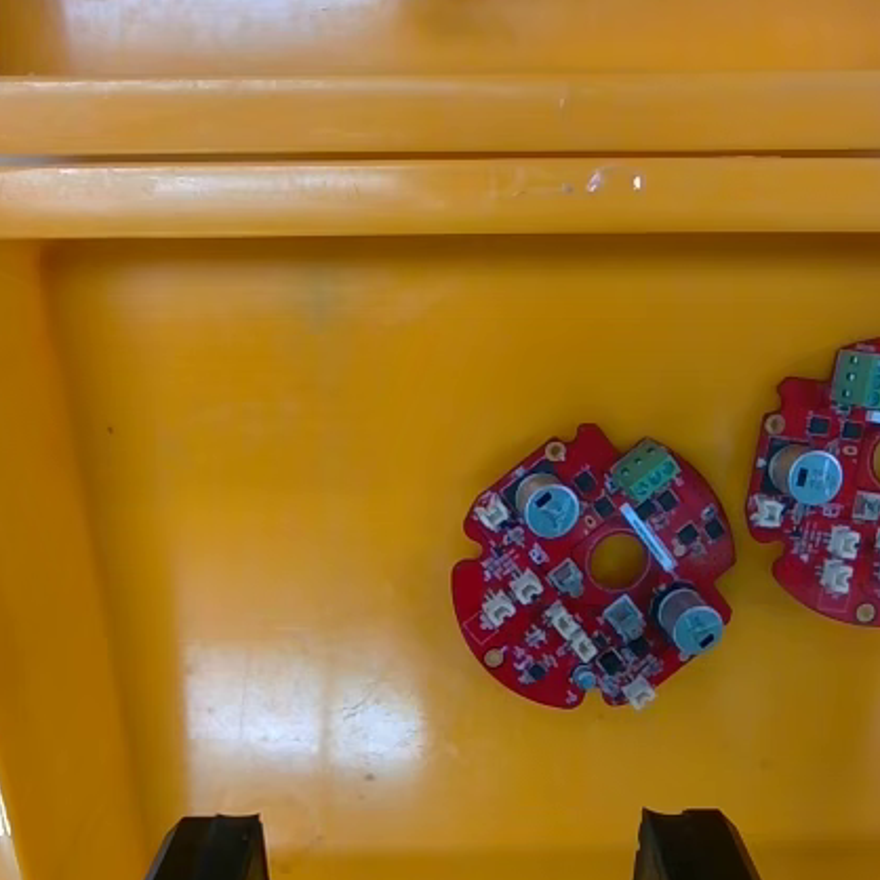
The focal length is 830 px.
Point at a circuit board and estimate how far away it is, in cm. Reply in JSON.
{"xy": [535, 607], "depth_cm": 25.9}
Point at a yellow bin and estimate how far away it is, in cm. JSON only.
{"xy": [255, 289], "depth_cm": 24.0}
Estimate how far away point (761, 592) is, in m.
0.27
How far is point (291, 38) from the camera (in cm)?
22.0
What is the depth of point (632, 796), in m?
0.30
